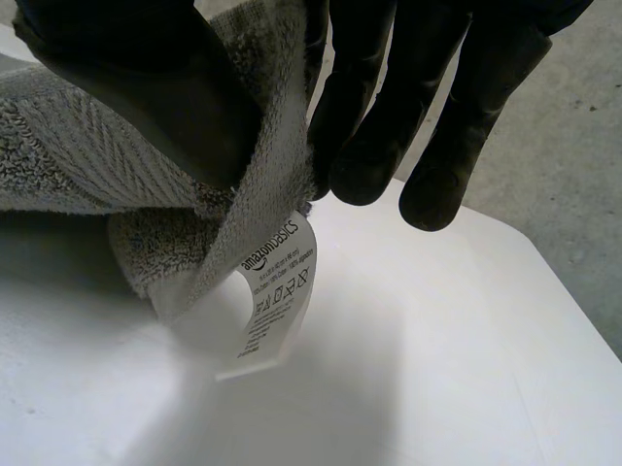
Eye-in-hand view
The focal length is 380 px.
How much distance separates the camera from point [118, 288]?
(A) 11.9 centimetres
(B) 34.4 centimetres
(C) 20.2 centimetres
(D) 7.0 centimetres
(C)
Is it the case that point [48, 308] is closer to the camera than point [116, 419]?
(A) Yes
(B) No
(B)
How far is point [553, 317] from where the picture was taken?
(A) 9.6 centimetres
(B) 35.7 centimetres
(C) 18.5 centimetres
(B)
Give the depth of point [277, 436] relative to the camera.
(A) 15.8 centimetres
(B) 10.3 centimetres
(A)
